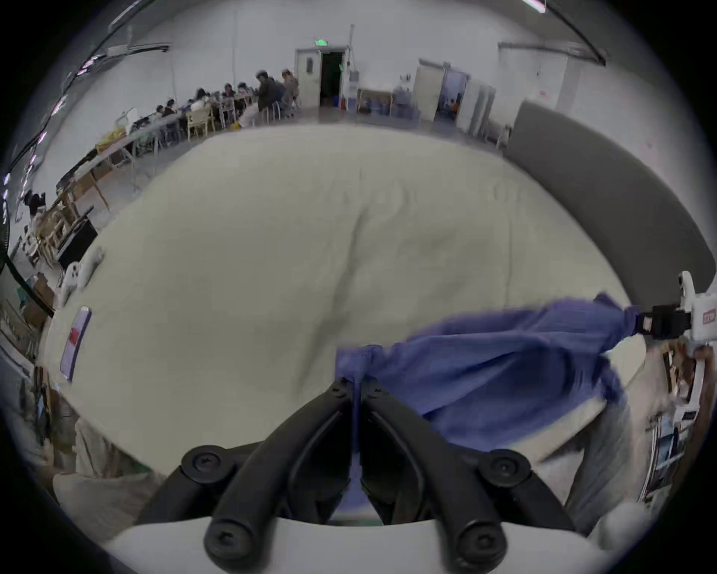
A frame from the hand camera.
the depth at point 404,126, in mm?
3941mm.
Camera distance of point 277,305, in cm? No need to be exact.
I'd say 25cm.
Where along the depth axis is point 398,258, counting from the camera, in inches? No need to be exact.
Estimated at 13in.
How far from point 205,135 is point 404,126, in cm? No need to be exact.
Straight line: 461cm.
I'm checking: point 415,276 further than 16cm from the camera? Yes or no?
Yes
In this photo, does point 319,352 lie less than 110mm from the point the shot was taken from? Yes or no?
No
